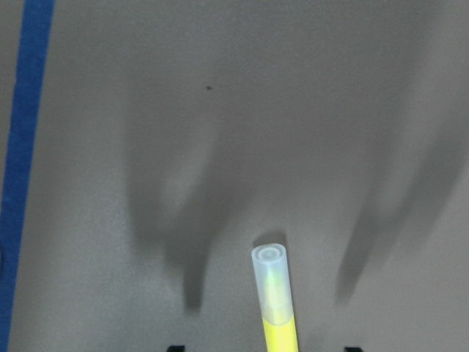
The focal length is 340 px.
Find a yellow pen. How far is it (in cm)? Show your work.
Pixel: (269, 257)
Edge pixels: (259, 300), (291, 296)
Apparent size = √((291 - 259)² + (300 - 296)²) = 32 px
Real size ≈ 1.5 cm
Distance from the camera = focal length · real size / apparent size = 340 · 1.5 / 32 = 15.9 cm
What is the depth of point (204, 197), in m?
0.15
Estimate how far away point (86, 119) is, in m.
0.13
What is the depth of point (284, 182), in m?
0.15
